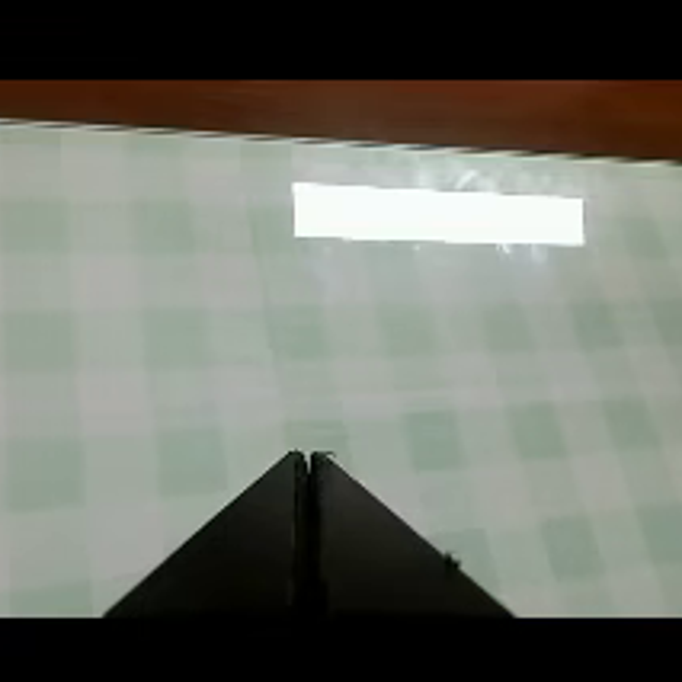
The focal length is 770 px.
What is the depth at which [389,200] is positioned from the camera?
557 mm

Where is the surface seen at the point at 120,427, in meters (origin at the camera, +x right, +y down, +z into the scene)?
(-0.122, 0.048, 0.421)

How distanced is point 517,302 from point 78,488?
324 mm

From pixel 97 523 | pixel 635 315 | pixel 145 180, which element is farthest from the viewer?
pixel 635 315

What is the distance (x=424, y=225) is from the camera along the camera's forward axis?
21.96 inches

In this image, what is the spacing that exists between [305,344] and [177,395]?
0.291ft

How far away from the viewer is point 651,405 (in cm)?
55.6

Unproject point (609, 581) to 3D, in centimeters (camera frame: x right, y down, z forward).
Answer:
(16.8, 15.1, 48.2)

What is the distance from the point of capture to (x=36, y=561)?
0.378 meters

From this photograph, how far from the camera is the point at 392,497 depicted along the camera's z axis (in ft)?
1.500

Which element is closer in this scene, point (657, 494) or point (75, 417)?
point (75, 417)

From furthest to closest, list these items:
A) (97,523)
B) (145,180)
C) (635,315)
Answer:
(635,315) > (145,180) > (97,523)

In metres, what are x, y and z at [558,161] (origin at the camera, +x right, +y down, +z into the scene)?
(0.178, -0.147, 0.638)

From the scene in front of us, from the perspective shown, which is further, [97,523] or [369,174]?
[369,174]

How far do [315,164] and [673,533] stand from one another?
350 millimetres

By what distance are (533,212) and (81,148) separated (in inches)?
13.13

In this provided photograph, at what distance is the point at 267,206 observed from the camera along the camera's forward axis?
51.9cm

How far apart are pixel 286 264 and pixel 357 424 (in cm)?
11.6

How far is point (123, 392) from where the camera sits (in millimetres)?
430

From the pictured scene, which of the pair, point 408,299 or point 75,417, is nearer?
point 75,417

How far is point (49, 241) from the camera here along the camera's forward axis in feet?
1.494

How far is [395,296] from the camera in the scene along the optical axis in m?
0.523

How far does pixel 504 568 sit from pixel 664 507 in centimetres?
13.5
